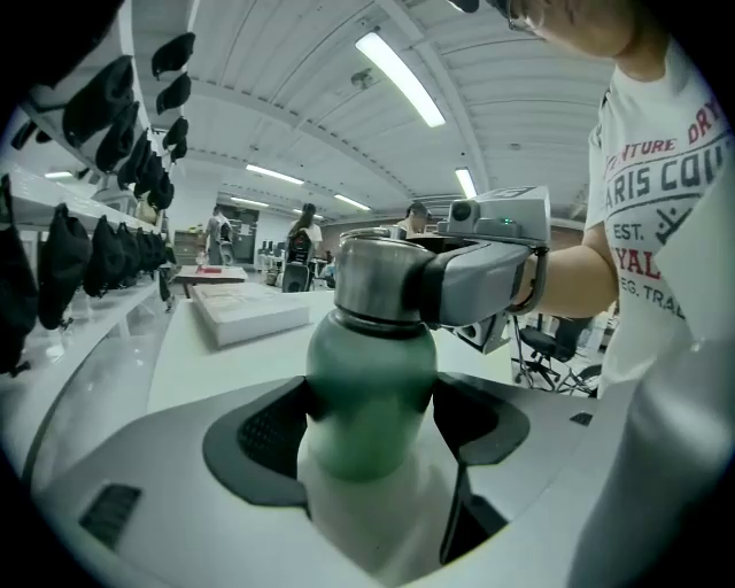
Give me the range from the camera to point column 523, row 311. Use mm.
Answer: 107 millimeters
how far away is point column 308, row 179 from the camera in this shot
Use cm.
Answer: 375.5 centimeters
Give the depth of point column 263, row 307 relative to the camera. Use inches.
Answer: 10.4 inches
